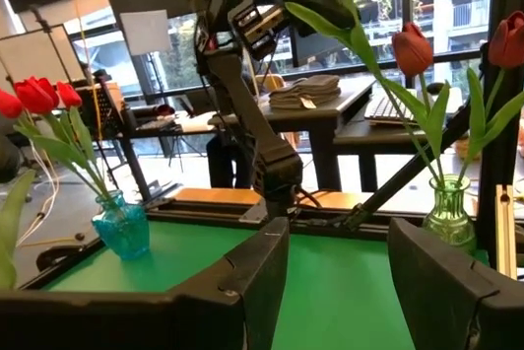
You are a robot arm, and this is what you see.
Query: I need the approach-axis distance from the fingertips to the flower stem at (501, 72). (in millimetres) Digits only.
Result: 245
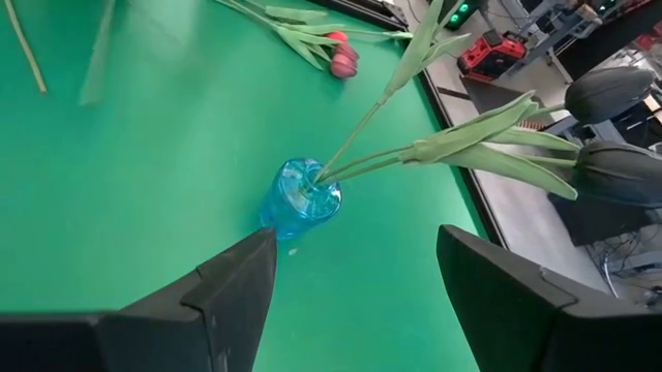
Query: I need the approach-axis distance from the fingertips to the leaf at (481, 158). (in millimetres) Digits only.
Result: 118
